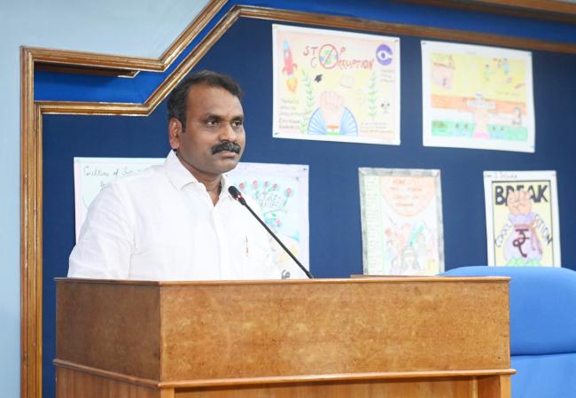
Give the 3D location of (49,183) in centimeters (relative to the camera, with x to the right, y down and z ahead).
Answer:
(-78, -5, 300)

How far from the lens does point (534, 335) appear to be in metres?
2.26

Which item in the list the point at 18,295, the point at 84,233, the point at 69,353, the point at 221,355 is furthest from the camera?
the point at 18,295

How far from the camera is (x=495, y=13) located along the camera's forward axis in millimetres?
3881

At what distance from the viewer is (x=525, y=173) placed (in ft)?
13.0

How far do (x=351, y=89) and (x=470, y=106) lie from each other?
1.90 ft

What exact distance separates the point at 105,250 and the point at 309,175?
134cm

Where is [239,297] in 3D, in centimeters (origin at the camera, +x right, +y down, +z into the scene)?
(-9, 18, 163)

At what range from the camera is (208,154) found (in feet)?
8.29

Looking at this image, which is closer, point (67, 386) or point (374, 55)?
point (67, 386)

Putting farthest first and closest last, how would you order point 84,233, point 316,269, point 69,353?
1. point 316,269
2. point 84,233
3. point 69,353

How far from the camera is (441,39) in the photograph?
381 cm

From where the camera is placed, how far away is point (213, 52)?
3330 millimetres

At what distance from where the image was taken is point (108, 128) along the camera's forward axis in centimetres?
310

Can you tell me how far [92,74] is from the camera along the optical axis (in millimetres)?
3008

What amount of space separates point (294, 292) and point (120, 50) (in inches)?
61.2

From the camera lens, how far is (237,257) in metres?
2.54

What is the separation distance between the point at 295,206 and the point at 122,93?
2.57 ft

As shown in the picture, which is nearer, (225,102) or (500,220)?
(225,102)

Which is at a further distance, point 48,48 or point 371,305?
point 48,48

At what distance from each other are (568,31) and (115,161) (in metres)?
2.16

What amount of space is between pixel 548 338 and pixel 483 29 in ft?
6.33

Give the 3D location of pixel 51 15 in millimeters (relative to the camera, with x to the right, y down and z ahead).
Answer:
(-744, -578, 2887)
